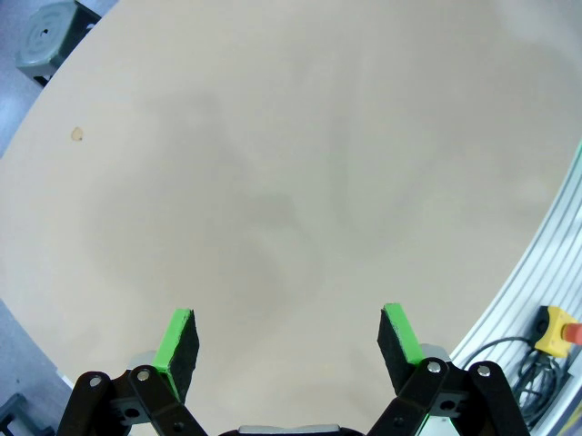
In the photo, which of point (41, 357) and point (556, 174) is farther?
point (41, 357)

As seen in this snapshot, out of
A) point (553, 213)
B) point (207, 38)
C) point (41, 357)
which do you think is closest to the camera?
point (207, 38)

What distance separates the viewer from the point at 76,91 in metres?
0.318

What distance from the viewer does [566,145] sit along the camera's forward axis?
1.072 feet

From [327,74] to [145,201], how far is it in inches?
9.12

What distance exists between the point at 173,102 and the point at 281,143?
12.6cm

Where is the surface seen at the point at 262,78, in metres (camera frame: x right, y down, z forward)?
(-0.028, -0.151, 0.321)

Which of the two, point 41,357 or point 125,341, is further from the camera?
point 41,357

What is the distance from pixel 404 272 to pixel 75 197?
0.370 m

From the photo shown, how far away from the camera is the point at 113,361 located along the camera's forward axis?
32.3 cm

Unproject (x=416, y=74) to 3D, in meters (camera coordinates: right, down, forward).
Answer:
(0.142, -0.166, 0.323)

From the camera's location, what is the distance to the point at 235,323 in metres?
0.324

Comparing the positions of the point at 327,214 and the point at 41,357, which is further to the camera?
the point at 41,357

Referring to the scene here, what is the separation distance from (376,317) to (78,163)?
14.62 inches

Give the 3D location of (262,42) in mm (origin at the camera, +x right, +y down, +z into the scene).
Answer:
(-29, -197, 320)

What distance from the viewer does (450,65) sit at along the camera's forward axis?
1.059ft

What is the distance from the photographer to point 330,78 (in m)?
0.322

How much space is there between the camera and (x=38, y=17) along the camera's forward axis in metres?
0.750

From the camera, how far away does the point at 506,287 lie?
0.467 m

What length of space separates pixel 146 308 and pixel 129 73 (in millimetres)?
264

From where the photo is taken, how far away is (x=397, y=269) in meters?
0.326

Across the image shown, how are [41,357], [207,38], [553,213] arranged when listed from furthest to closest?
1. [41,357]
2. [553,213]
3. [207,38]

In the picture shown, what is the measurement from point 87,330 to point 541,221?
1.855ft
